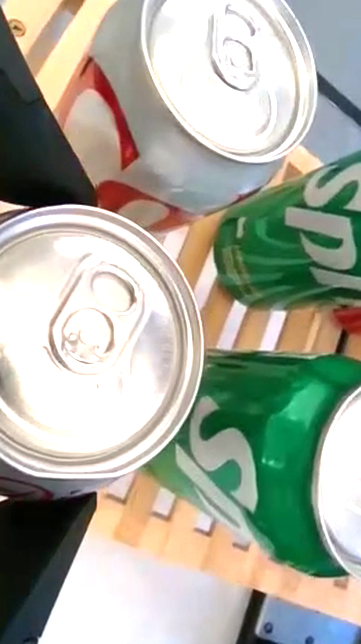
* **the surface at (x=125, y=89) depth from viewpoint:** 99 millimetres.
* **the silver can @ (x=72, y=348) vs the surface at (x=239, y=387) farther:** The surface at (x=239, y=387).
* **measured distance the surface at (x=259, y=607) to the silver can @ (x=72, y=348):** 448 millimetres.
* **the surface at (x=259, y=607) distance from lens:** 439 millimetres.
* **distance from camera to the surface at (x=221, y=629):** 432 millimetres.
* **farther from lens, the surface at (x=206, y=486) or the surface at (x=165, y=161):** The surface at (x=206, y=486).
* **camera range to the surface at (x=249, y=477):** 130 millimetres.
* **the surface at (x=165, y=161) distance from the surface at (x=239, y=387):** 78 millimetres.
